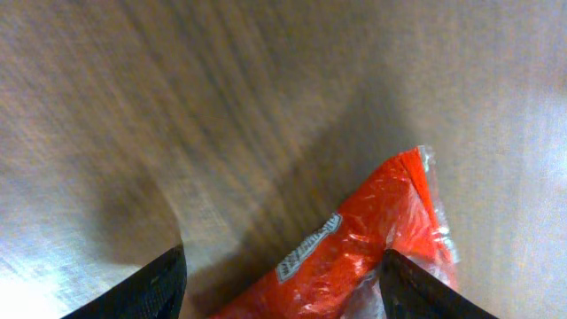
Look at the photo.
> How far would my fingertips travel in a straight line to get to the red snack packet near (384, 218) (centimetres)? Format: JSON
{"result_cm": 4.1}
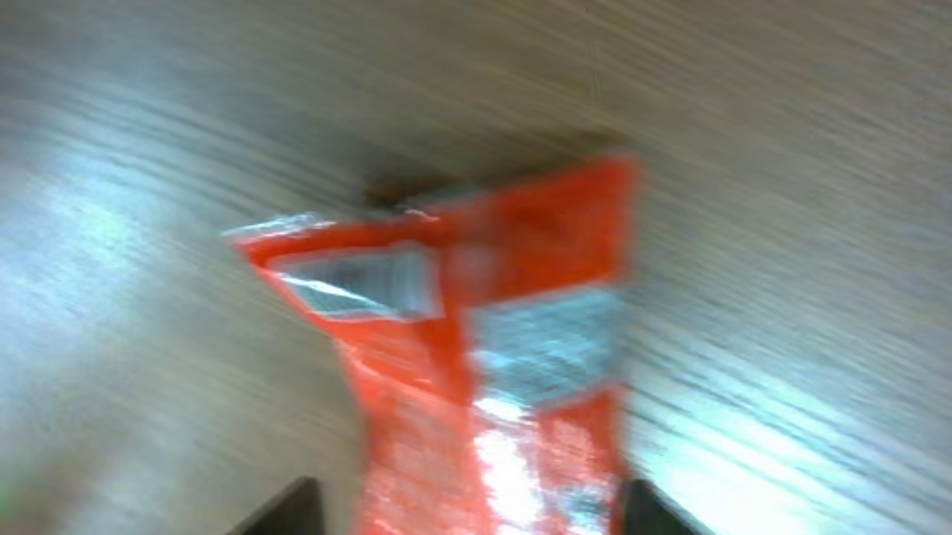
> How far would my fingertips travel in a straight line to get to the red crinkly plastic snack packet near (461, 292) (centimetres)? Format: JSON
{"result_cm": 7.4}
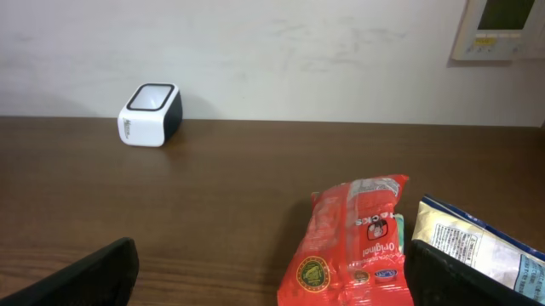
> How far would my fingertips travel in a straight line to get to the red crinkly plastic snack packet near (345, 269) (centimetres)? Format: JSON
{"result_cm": 13.4}
